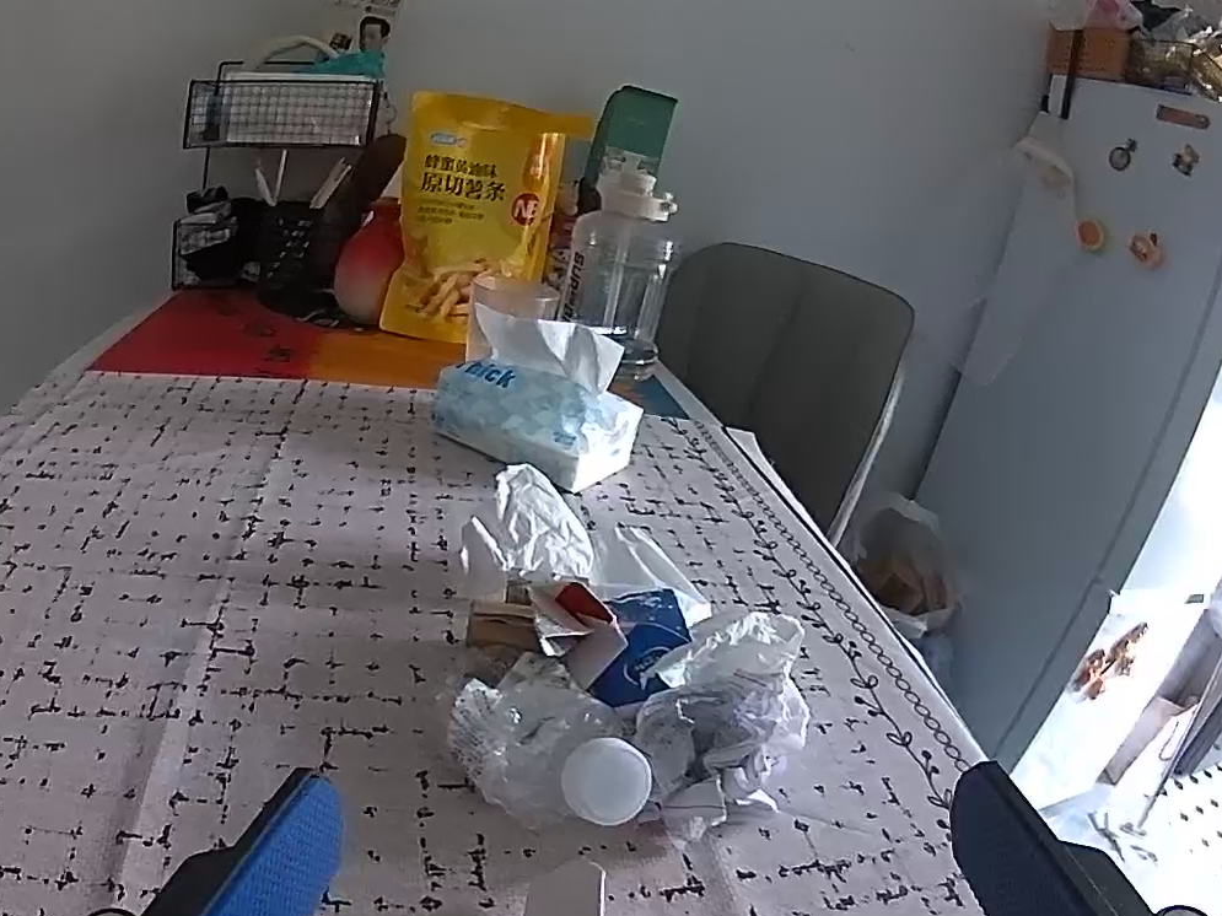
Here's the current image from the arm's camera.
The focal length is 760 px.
[request] Depth-wise, which is further back, the yellow snack bag or the white cap @ (606, 774)?
[reply] yellow snack bag
[request] Quick check: width of the white cap @ (606, 774), in cm?
[reply] 3.4
